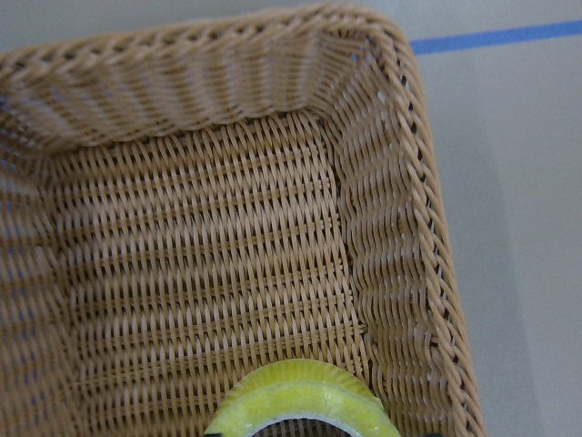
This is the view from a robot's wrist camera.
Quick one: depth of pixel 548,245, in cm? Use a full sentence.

Pixel 548,245 lies at roughly 28.2 cm from the camera.

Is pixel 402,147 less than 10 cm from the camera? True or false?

False.

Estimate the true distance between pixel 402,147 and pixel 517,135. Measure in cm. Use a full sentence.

The straight-line distance between pixel 402,147 and pixel 517,135 is 12.6 cm.

